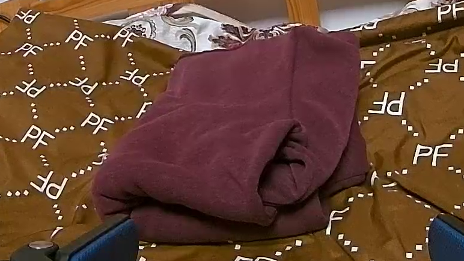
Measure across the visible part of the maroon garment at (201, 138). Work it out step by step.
Physical size: about 20.3 cm
Endpoints: (115, 146), (357, 126)
Size in pixels = sqrt((357 - 115)^2 + (146 - 126)^2) = 243 px
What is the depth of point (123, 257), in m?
0.117
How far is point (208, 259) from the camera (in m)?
0.319
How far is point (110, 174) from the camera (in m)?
0.326
